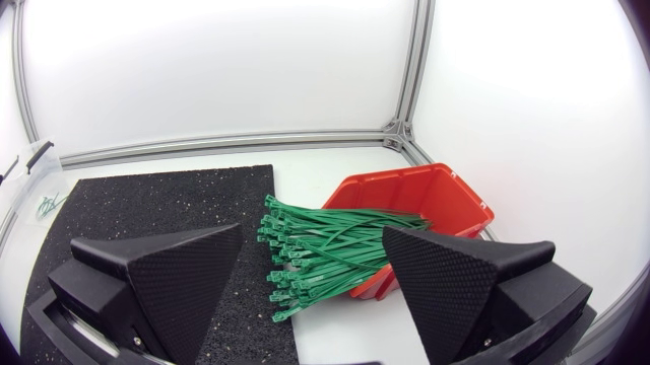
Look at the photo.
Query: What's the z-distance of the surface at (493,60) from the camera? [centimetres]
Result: 30.0
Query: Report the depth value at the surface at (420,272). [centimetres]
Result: 8.0
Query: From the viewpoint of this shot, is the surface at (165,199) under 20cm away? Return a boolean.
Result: false
